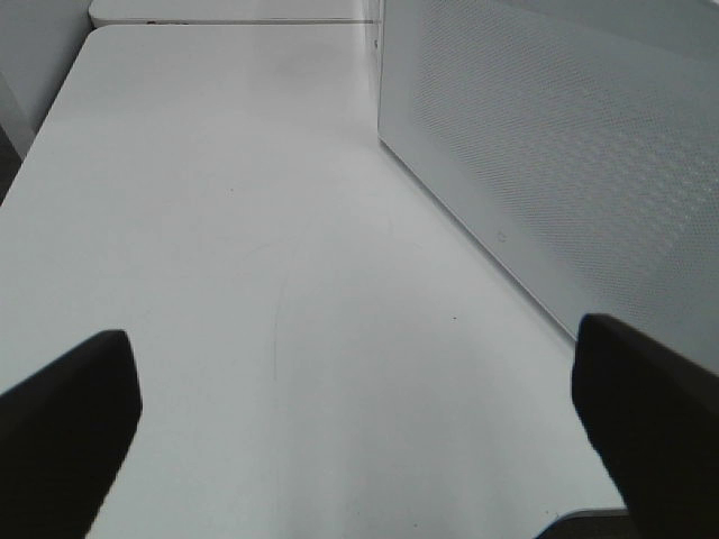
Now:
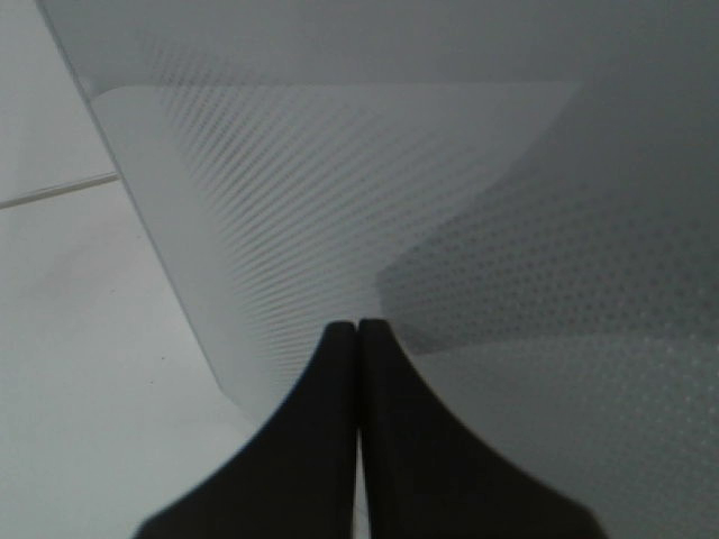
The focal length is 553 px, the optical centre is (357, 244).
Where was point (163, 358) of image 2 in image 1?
[356, 113]
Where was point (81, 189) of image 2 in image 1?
[313, 20]
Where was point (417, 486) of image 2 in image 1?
on the gripper
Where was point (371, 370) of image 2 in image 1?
on the gripper
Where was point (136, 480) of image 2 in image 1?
[340, 156]
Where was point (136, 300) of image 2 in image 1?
[343, 85]
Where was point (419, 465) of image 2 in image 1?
on the gripper
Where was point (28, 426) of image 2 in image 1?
[288, 124]
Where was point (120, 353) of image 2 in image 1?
[334, 106]
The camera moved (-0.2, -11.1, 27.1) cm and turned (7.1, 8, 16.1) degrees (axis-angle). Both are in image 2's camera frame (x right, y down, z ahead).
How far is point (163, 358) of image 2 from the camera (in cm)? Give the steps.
Same point in image 1: (356, 113)
Lens distortion: small
Corrected for the turn = (356, 113) rotated by (-7.1, -8, -16.1) degrees = (253, 198)
Parallax in y = 198 - 358 = -160 px
Pixels from centre = 198 - 244 = -46 px
Depth = (focal length * move down - pixels from centre * move ahead) / parallax = (553 * (-11.1) - (-46) * 27.1) / (-160) = (-6138.3 - (-1246.6)) / (-160) = -4891.7 / (-160) = 30.6 cm
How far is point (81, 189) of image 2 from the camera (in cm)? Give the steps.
Same point in image 1: (313, 20)
Lens distortion: small
Corrected for the turn = (313, 20) rotated by (-7.1, -8, -16.1) degrees = (187, 122)
Parallax in x = 187 - 81 = 106 px
Pixels from centre = 187 - 357 = -170 px
Depth = (focal length * move right - pixels from centre * move ahead) / parallax = (553 * (-0.2) - (-170) * 27.1) / 106 = (-110.6 - (-4607)) / 106 = 4496.4 / 106 = 42.4 cm
